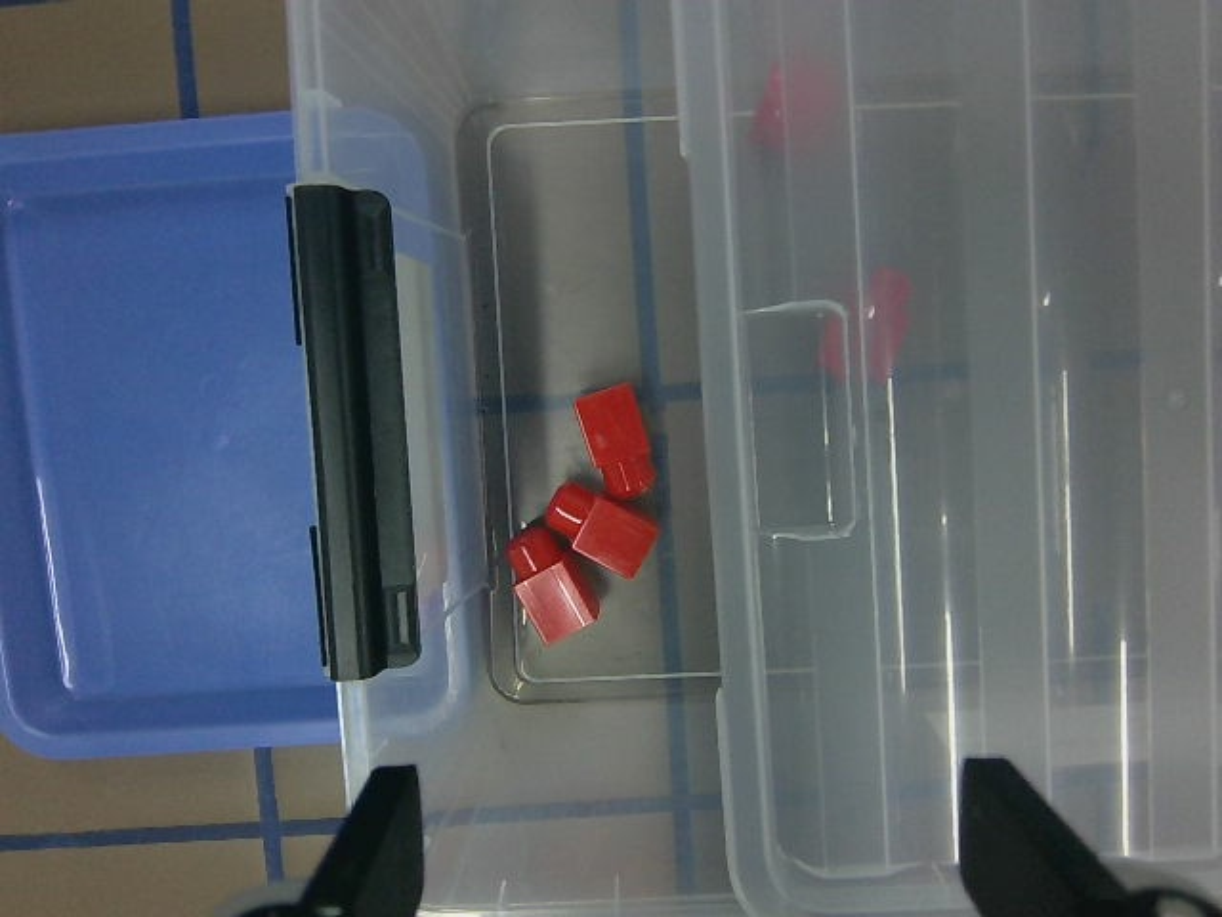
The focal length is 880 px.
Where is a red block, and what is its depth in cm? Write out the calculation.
Location: (604, 530)
Endpoints: (549, 504), (648, 554)
Apparent span = √((648 - 549)² + (554 - 504)²) = 111 px
Physical span ≈ 5.8 cm
Distance = focal length · physical span / apparent span = 880 · 5.8 / 111 = 46.0 cm
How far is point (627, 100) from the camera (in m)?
0.455
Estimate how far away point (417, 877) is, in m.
0.143
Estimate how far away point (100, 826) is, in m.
0.502
